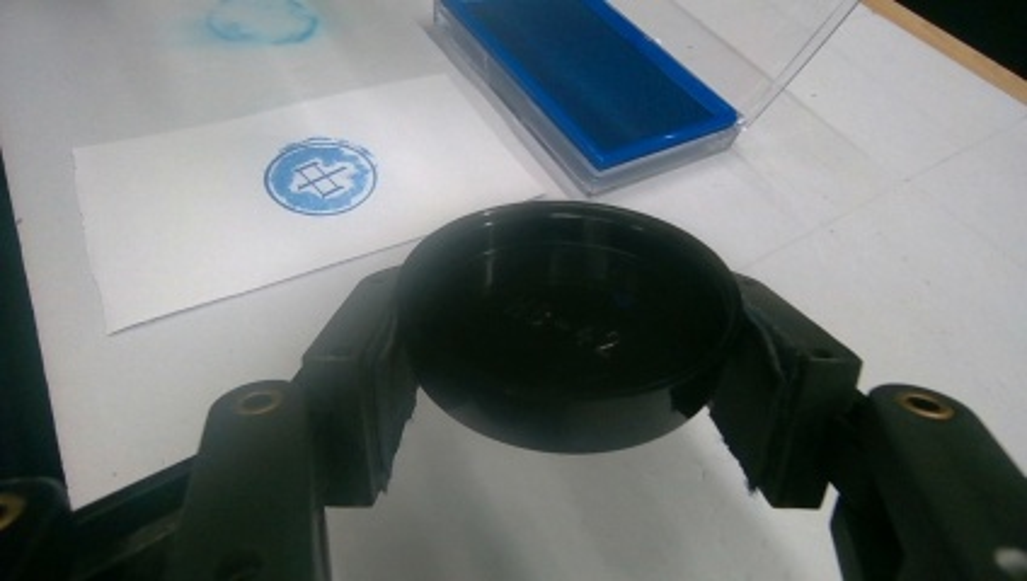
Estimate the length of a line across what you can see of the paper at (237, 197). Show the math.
Actual size ≈ 14.8 cm
Edges: (89, 242), (483, 123)
Size in pixels = √((483 - 89)² + (242 - 123)²) = 412 px
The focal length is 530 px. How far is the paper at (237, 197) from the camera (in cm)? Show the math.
Distance = focal length × actual size / size in pixels = 530 × 14.8 / 412 = 19.0 cm
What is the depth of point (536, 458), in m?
0.147
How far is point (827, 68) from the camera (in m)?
0.310
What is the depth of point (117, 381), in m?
0.141
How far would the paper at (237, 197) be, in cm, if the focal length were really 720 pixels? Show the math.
Distance = focal length × actual size / size in pixels = 720 × 14.8 / 412 = 25.9 cm
